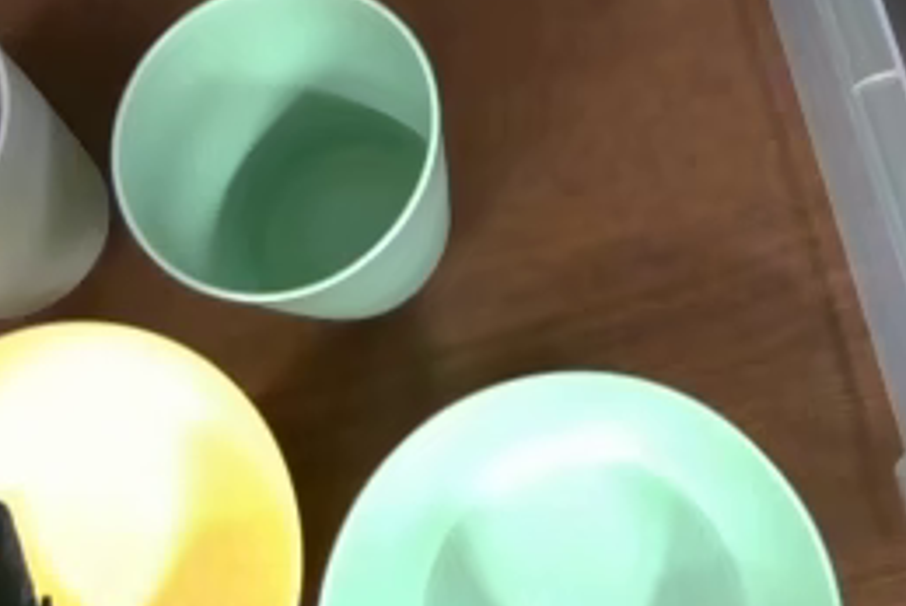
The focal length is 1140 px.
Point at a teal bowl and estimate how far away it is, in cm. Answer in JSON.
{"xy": [578, 597], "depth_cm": 30.2}
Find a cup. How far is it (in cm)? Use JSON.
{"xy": [278, 166], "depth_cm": 33.4}
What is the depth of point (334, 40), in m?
0.293
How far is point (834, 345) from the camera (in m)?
0.324
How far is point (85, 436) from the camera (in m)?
0.310
